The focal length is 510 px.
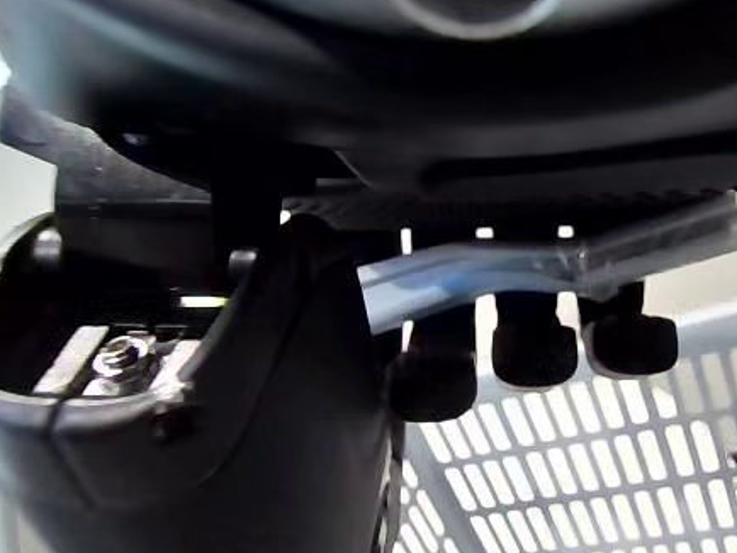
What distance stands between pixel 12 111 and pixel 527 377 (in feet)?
0.36

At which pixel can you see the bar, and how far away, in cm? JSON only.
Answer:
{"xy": [700, 229], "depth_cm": 8.4}

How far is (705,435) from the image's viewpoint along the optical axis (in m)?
0.28

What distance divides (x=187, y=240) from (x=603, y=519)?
34.5 centimetres

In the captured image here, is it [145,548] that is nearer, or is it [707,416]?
[145,548]

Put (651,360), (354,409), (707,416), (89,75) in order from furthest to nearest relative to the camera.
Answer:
(707,416)
(651,360)
(354,409)
(89,75)

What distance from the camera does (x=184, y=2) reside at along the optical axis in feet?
0.16

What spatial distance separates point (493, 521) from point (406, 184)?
0.34 metres

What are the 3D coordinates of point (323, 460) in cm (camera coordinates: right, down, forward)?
(-0.6, 2.7, 7.5)

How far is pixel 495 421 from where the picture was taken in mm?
318

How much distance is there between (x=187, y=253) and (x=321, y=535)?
4.5 centimetres

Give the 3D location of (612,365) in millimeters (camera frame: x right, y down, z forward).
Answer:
(60, 22, 119)

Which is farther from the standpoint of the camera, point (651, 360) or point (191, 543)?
point (651, 360)

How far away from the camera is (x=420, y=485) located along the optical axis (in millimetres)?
339

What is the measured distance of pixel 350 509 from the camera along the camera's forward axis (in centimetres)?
8.3

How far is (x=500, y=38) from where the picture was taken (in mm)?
48

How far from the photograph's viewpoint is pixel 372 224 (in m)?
0.10

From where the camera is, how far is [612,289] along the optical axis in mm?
93
